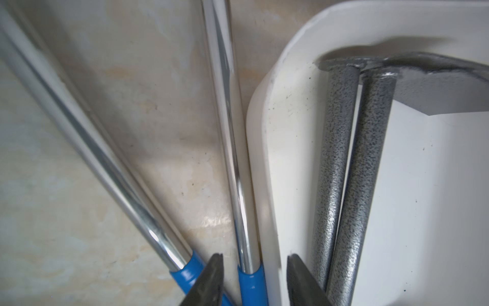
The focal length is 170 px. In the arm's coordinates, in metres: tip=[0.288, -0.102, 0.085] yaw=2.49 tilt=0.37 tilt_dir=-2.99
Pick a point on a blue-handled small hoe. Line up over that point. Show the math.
Blue-handled small hoe: at (235, 158)
Where the gripper would land: (231, 206)
Error right in the image ≈ 0.002 m
Error up in the image ≈ 0.040 m
Image right, in the arm's axes = (cos(yaw), sin(yaw)) = (cos(2.49), sin(2.49)) = (-0.795, 0.606)
Image up, in the arm's axes = (-sin(yaw), cos(yaw)) = (-0.606, -0.795)
Move = error right × image right + error up × image up = 0.002 × (-0.795, 0.606) + 0.040 × (-0.606, -0.795) = (-0.026, -0.031) m
New position = tip + move = (0.288, -0.102) + (-0.026, -0.031) = (0.262, -0.133) m
Distance to move = √((-0.026)² + (-0.031)²) = 0.040 m
Lined up already (within 0.02 m)? 0.040 ≥ 0.02, so no
